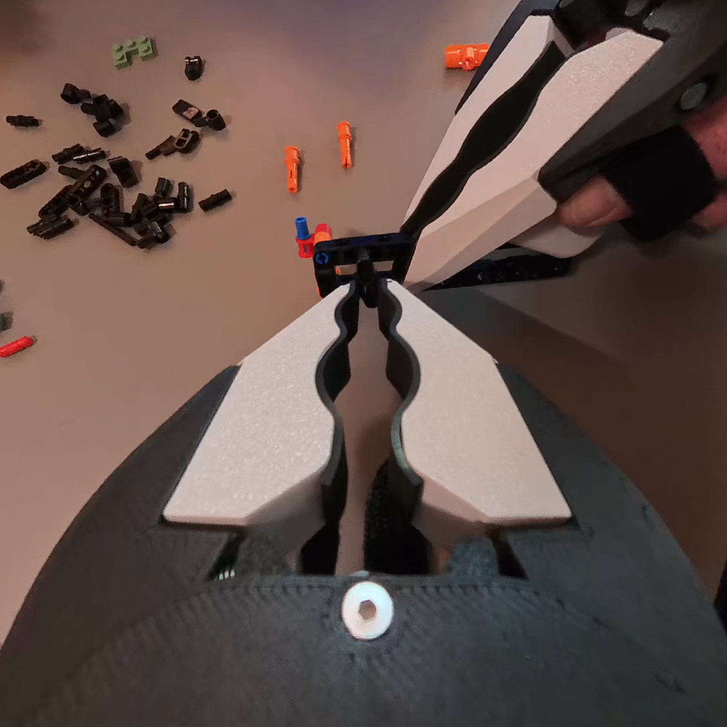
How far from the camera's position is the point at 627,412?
16.5 cm

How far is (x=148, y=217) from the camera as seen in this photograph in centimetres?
20.3

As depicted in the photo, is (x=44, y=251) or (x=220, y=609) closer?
(x=220, y=609)

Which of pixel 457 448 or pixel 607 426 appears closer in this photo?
pixel 457 448

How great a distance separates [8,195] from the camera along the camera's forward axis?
0.22m

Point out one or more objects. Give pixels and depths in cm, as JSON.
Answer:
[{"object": "small black pin", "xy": [364, 269], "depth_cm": 14.8}, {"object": "green plate", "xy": [134, 51], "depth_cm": 23.4}, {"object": "small red pin", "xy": [14, 346], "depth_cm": 19.4}, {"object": "short orange connector", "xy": [465, 56], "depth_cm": 20.4}]

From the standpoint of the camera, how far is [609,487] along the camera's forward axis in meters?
0.07

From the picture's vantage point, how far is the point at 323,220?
0.650 feet

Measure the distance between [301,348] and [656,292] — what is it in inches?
6.45

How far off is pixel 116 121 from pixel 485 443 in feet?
0.89

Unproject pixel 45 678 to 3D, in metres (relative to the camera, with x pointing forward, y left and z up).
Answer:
(0.051, 0.036, -0.036)

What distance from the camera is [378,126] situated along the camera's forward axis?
20.7cm

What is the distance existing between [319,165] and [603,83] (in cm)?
14.0

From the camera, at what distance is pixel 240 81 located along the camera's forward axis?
0.22 metres

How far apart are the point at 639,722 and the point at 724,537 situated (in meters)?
0.15

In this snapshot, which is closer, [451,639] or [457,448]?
[451,639]

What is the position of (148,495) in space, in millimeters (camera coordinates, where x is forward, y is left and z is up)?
(69, 35, -21)

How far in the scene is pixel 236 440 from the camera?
7.8 centimetres
